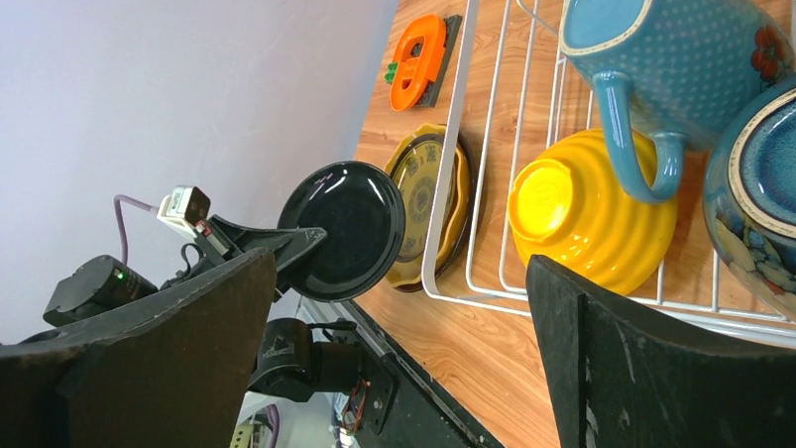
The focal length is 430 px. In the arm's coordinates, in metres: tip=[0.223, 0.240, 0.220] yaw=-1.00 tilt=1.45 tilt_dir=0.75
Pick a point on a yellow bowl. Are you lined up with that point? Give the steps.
Yellow bowl: at (603, 232)
Where the gripper would land if it went straight down: (694, 326)
Offset right in the picture ≈ -0.009 m
Offset up in the picture ≈ 0.050 m
Picture right, in the arm's axes = (cos(yaw), sin(yaw)) = (cos(-1.00), sin(-1.00)) = (0.540, -0.841)
Picture up, in the arm's axes = (-sin(yaw), cos(yaw)) = (0.841, 0.540)
Move = offset right × picture right + offset up × picture up = -0.009 × (0.540, -0.841) + 0.050 × (0.841, 0.540) = (0.037, 0.035) m
Goal = tip + move = (0.223, 0.240) + (0.037, 0.035) = (0.260, 0.275) m
Distance to move = √(0.037² + 0.035²) = 0.051 m
Lined up (within 0.02 m)? 0.051 ≥ 0.02, so no
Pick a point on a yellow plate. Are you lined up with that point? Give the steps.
Yellow plate: at (412, 166)
Where the gripper would land if it went straight down: (694, 326)
Offset right in the picture ≈ -0.255 m
Offset up in the picture ≈ 0.238 m
Picture right, in the arm's axes = (cos(yaw), sin(yaw)) = (cos(-1.00), sin(-1.00)) = (0.540, -0.841)
Picture up, in the arm's axes = (-sin(yaw), cos(yaw)) = (0.841, 0.540)
Move = offset right × picture right + offset up × picture up = -0.255 × (0.540, -0.841) + 0.238 × (0.841, 0.540) = (0.062, 0.343) m
Goal = tip + move = (0.223, 0.240) + (0.062, 0.343) = (0.285, 0.583) m
Distance to move = √(0.062² + 0.343²) = 0.349 m
Lined up (within 0.02 m)? 0.349 ≥ 0.02, so no
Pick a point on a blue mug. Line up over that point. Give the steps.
Blue mug: at (675, 49)
Where the gripper would land if it went straight down: (694, 326)
Offset right in the picture ≈ 0.073 m (as if seen from straight overhead; perspective puts the point's pixel left of the landing spot)
Offset up in the picture ≈ 0.096 m
Picture right, in the arm's axes = (cos(yaw), sin(yaw)) = (cos(-1.00), sin(-1.00)) = (0.540, -0.841)
Picture up, in the arm's axes = (-sin(yaw), cos(yaw)) = (0.841, 0.540)
Move = offset right × picture right + offset up × picture up = 0.073 × (0.540, -0.841) + 0.096 × (0.841, 0.540) = (0.120, -0.010) m
Goal = tip + move = (0.223, 0.240) + (0.120, -0.010) = (0.343, 0.230) m
Distance to move = √(0.120² + (-0.010)²) = 0.120 m
Lined up before the move (within 0.02 m)? 0.120 ≥ 0.02, so no
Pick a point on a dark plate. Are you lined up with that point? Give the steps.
Dark plate: at (345, 200)
Where the gripper would land if it went straight down: (694, 326)
Offset right in the picture ≈ -0.258 m
Offset up in the picture ≈ 0.166 m
Picture right, in the arm's axes = (cos(yaw), sin(yaw)) = (cos(-1.00), sin(-1.00)) = (0.540, -0.841)
Picture up, in the arm's axes = (-sin(yaw), cos(yaw)) = (0.841, 0.540)
Move = offset right × picture right + offset up × picture up = -0.258 × (0.540, -0.841) + 0.166 × (0.841, 0.540) = (0.000, 0.307) m
Goal = tip + move = (0.223, 0.240) + (0.000, 0.307) = (0.223, 0.547) m
Distance to move = √(0.000² + 0.307²) = 0.307 m
Lined up (within 0.02 m)? 0.307 ≥ 0.02, so no
